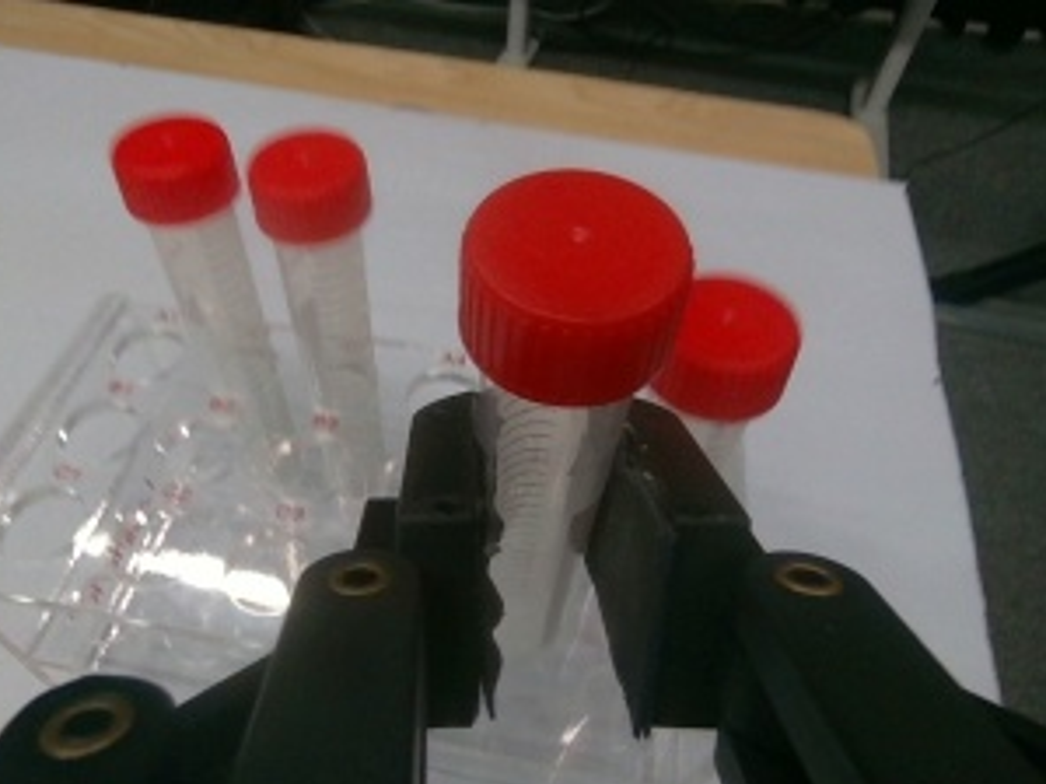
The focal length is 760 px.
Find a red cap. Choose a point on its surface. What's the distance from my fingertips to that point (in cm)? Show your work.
Where the fingertips would meet: at (524, 463), depth ≈ 11.2 cm
Red cap: at (575, 250), depth ≈ 5.9 cm
Forward = object depth − fingertip depth = 5.9 − 11.2 = -5.3 cm
Right of the fingertips ≈ 0.0 cm
Down from the fingertips ≈ -2.0 cm
Straight-line distance = √(forward² + right² + down²) = √((-5.3)² + 0.0² + (-2.0)²) = 5.7 cm
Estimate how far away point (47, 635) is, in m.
0.191
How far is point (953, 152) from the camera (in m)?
1.496
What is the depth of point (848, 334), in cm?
28.7
